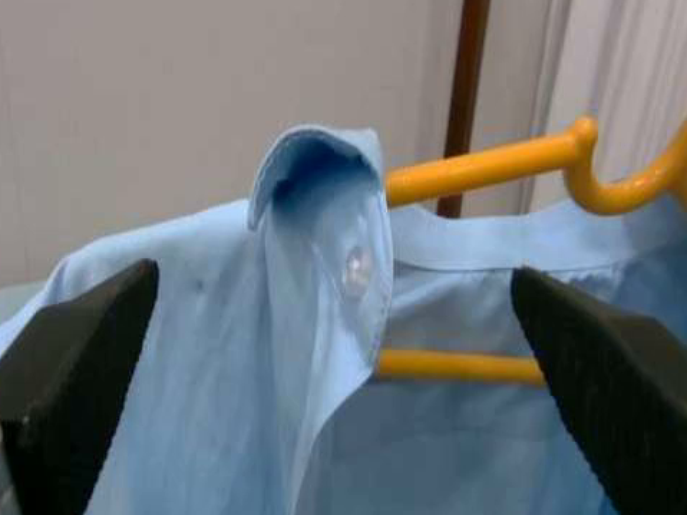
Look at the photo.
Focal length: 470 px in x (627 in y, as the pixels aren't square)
| the spot at <50, 167> depth (from camera) | 57.8 centimeters |
| the spot at <245, 29> depth | 68.8 centimeters |
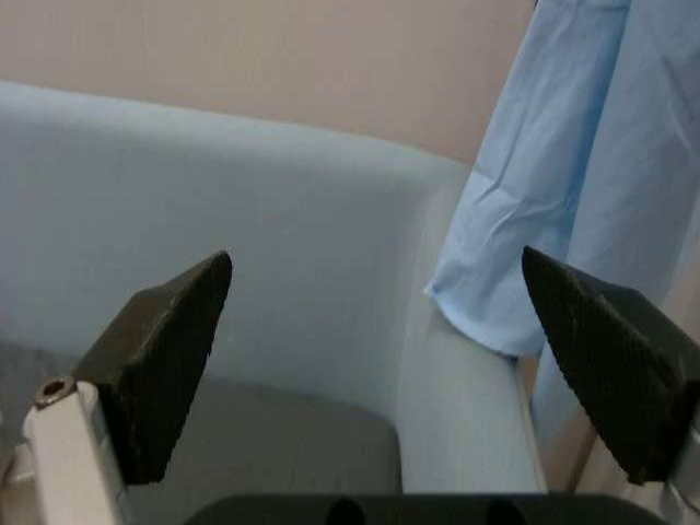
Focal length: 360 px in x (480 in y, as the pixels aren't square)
| the spot at <217, 56> depth (from camera) | 67.6 centimeters |
| the spot at <47, 144> depth | 63.0 centimeters |
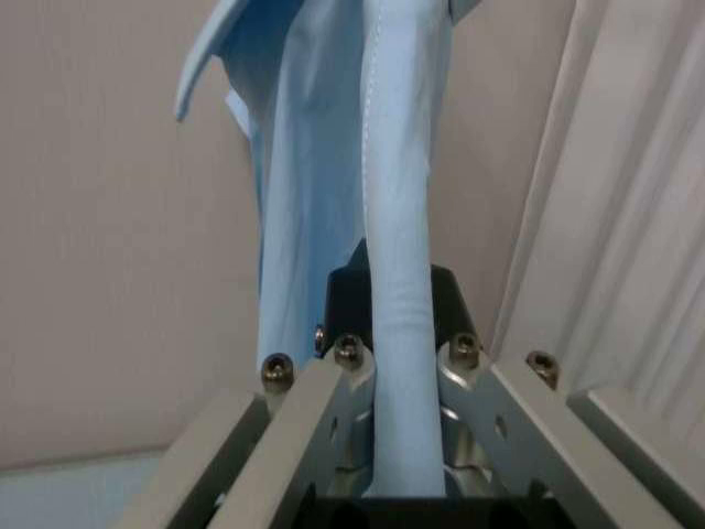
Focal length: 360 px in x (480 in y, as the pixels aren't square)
| the spot at <165, 100> depth (from camera) | 40.5 centimeters |
| the spot at <214, 82> depth | 41.9 centimeters |
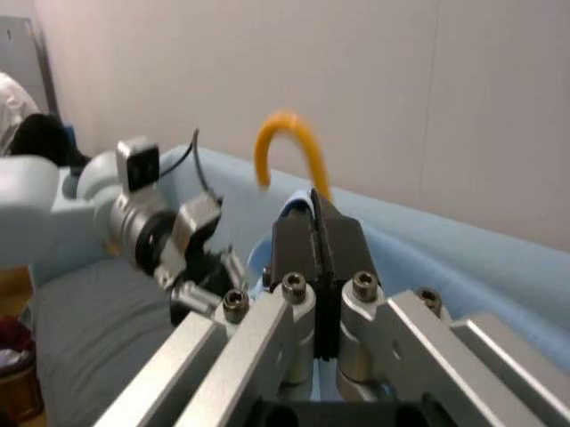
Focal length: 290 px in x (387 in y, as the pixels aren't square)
| the spot at <473, 192> depth (from camera) | 62.1 centimeters |
| the spot at <517, 95> depth | 53.9 centimeters |
